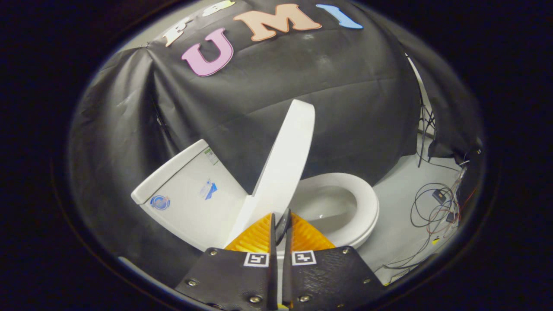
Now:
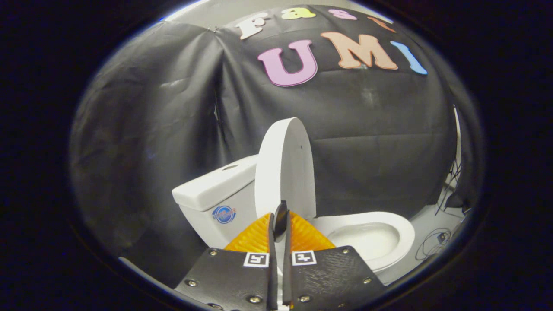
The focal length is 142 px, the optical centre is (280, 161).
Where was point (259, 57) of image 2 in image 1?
[182, 56]
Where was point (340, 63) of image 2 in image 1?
[253, 37]
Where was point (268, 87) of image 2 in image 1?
[196, 80]
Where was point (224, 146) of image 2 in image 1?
[173, 148]
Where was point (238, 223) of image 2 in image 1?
[174, 209]
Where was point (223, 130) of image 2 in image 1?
[168, 132]
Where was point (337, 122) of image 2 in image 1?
[263, 92]
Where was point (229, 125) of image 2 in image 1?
[171, 125]
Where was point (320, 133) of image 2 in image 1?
[250, 106]
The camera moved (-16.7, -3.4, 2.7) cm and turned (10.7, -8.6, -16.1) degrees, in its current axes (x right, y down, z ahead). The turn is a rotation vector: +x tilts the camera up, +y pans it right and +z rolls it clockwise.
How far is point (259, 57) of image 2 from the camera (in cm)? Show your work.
Match in image 1: (182, 56)
Lens distortion: too large to triangulate
Depth by eye ≈ 61.8 cm
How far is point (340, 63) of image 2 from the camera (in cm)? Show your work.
Match in image 1: (253, 37)
Lens distortion: too large to triangulate
Depth by eye ≈ 48.3 cm
